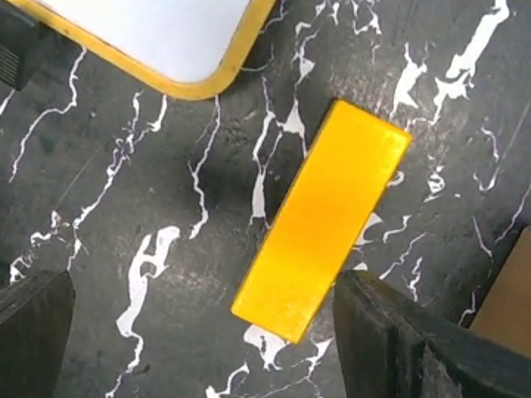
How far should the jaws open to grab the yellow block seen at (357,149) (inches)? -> 1.1
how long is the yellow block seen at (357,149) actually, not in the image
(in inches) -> 3.4
